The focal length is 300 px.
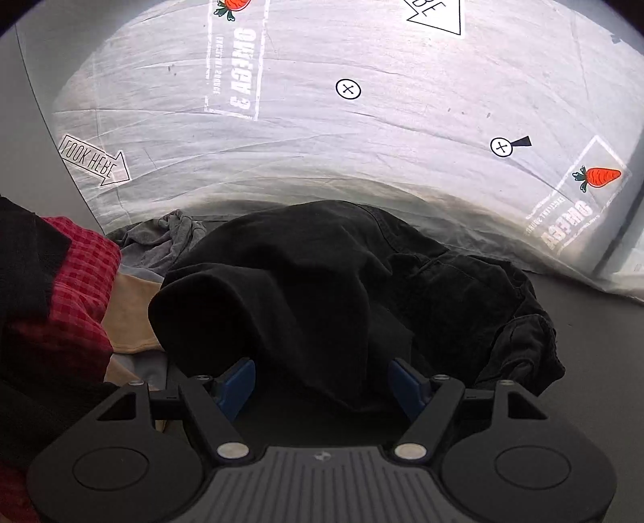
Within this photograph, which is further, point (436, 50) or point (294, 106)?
point (294, 106)

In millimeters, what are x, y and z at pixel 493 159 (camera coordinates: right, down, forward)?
(216, -169, 311)

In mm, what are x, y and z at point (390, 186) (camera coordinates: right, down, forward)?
(98, -155, 410)

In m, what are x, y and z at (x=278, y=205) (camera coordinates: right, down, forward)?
(-0.066, -0.135, 0.449)

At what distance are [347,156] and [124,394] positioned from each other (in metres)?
0.39

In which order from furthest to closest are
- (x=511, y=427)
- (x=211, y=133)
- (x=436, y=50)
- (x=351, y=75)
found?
1. (x=211, y=133)
2. (x=351, y=75)
3. (x=436, y=50)
4. (x=511, y=427)

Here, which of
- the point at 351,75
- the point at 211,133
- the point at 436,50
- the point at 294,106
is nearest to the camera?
the point at 436,50

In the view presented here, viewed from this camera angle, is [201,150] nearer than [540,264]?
No

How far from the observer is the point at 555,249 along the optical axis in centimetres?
35.3

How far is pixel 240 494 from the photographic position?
0.156 feet

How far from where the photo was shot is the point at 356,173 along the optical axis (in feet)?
1.34

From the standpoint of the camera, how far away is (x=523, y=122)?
253 millimetres

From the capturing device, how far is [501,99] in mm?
243

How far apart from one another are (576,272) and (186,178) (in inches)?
24.88

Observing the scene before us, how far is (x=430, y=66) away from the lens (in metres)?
0.25

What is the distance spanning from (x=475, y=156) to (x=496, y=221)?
106mm

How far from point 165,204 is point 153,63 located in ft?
0.80

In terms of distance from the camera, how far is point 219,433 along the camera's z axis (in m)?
0.07

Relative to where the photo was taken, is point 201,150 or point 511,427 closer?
point 511,427

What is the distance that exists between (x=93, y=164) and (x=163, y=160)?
0.421ft

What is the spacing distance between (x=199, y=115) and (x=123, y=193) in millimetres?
188

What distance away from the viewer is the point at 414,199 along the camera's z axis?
1.328 feet

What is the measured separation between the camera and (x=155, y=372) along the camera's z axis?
27.0cm
